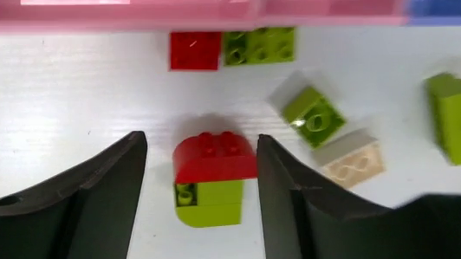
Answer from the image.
1. To grab the lime brick at pixel (259,46) from the side while staying clear of the cream brick at pixel (352,160), approach from its right or left side, camera's view?
left
2. If the cream brick at pixel (352,160) were shoved to the left across the picture, would it head toward the edge or the middle?
the middle
3. Rotate this image 180 degrees: would the red brick at pixel (194,51) then appear higher than the cream brick at pixel (352,160)?
no
